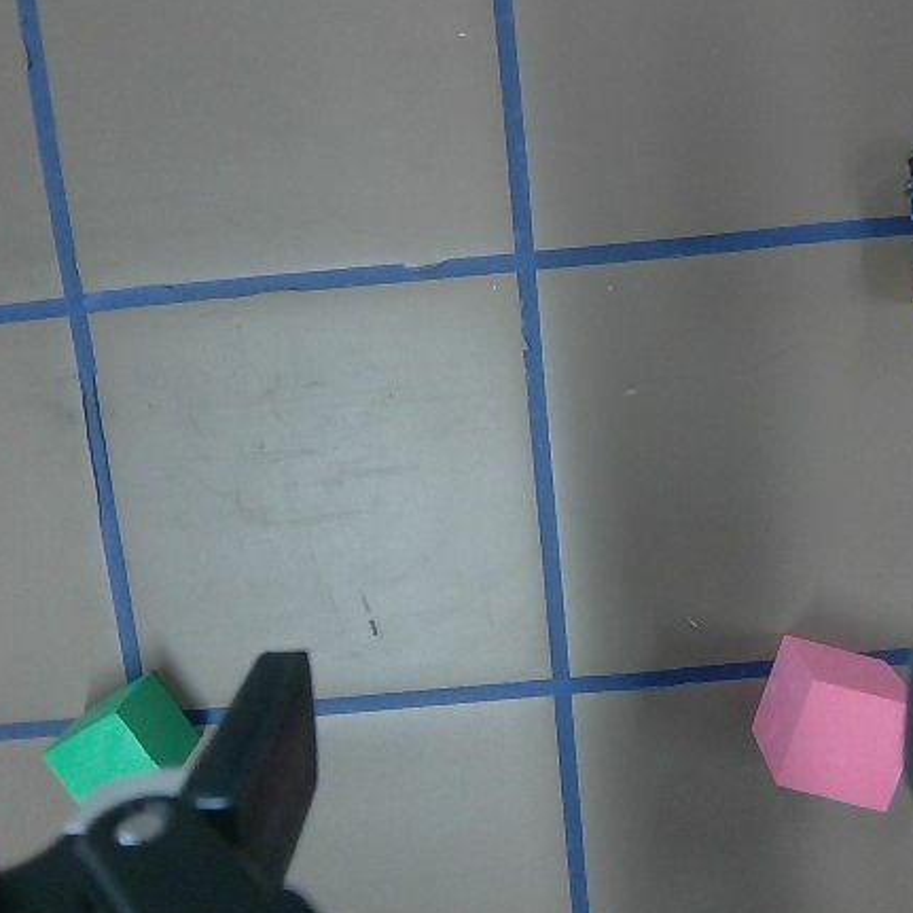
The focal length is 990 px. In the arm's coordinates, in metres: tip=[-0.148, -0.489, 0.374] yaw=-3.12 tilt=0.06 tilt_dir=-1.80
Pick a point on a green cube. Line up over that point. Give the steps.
Green cube: at (136, 731)
Where the gripper would land: (565, 397)
Error right in the picture ≈ -0.227 m
Error up in the picture ≈ -0.167 m
Picture right, in the arm's axes = (cos(yaw), sin(yaw)) = (cos(-3.12), sin(-3.12)) = (-1.000, -0.022)
Picture up, in the arm's axes = (-sin(yaw), cos(yaw)) = (0.022, -1.000)
Move = error right × picture right + error up × picture up = -0.227 × (-1.000, -0.022) + (-0.167) × (0.022, -1.000) = (0.223, 0.172) m
New position = tip + move = (-0.148, -0.489) + (0.223, 0.172) = (0.075, -0.317) m
Length of the move = √(0.223² + 0.172²) = 0.282 m
Lined up to begin with (within 0.02 m)? 0.282 ≥ 0.02, so no
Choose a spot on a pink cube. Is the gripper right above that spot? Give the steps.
Pink cube: at (829, 725)
Where the gripper would land: (565, 397)
Error right in the picture ≈ 0.128 m
Error up in the picture ≈ -0.160 m
Picture right, in the arm's axes = (cos(yaw), sin(yaw)) = (cos(-3.12), sin(-3.12)) = (-1.000, -0.022)
Picture up, in the arm's axes = (-sin(yaw), cos(yaw)) = (0.022, -1.000)
Move = error right × picture right + error up × picture up = 0.128 × (-1.000, -0.022) + (-0.160) × (0.022, -1.000) = (-0.132, 0.157) m
New position = tip + move = (-0.148, -0.489) + (-0.132, 0.157) = (-0.280, -0.332) m
Length of the move = √((-0.132)² + 0.157²) = 0.205 m
Lined up (within 0.02 m)? 0.205 ≥ 0.02, so no
